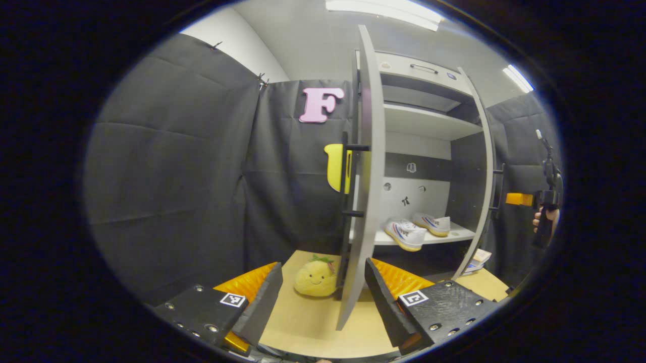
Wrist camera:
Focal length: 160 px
the plush toy at pixel (315,278) depth from viewpoint (metres) = 0.559
deeper of the cabinet at pixel (429,121) and point (282,153) = point (282,153)
point (221,248) range from camera (metres) = 0.723
deeper object, point (280,106) vs point (289,269) = point (280,106)
point (298,66) compared to point (272,218), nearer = point (272,218)
depth of point (211,159) (metres) = 0.694
